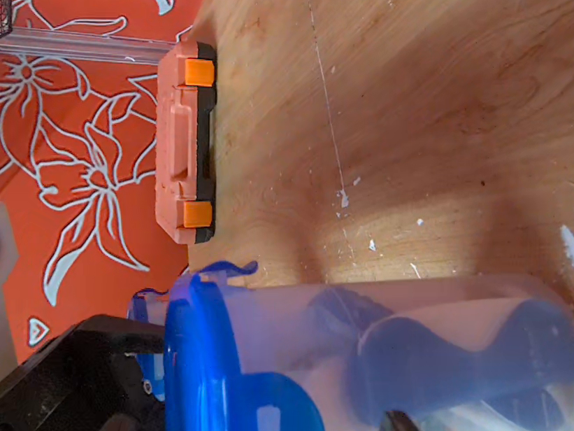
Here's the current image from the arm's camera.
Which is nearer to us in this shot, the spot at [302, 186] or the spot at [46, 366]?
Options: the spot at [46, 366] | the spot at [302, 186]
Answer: the spot at [46, 366]
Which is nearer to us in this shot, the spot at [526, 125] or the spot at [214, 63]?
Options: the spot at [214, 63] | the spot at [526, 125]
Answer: the spot at [526, 125]
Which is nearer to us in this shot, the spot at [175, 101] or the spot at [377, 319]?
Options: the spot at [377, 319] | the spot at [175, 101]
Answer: the spot at [377, 319]
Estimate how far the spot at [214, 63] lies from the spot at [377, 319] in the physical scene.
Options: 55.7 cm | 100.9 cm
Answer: 55.7 cm
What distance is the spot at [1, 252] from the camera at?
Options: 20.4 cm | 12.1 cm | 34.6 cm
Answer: 20.4 cm
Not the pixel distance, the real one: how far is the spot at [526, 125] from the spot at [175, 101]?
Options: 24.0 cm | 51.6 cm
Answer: 51.6 cm
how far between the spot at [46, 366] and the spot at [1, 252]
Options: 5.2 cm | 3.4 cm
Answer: 5.2 cm
